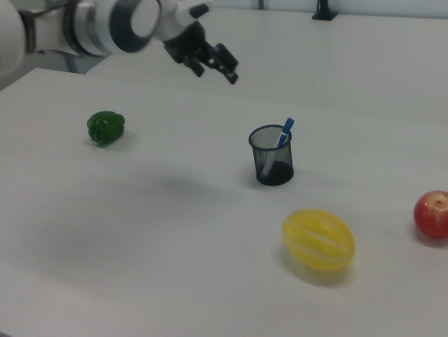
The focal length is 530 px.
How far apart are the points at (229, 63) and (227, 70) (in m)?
0.017
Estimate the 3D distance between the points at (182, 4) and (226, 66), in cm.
14.3
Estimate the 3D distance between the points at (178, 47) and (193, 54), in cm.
5.4
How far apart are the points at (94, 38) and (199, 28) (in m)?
0.214
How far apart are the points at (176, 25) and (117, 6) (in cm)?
13.9
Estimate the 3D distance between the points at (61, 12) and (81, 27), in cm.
5.0
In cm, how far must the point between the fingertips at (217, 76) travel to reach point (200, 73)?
4.3
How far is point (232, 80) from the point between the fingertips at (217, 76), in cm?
5.1
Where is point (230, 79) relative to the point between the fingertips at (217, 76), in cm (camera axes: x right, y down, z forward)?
2.8, 0.9, -4.4
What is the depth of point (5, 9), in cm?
62.0
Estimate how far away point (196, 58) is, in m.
0.983
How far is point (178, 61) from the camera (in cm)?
105.9
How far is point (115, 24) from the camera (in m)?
0.778
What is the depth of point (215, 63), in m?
0.993
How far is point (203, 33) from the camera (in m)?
0.962
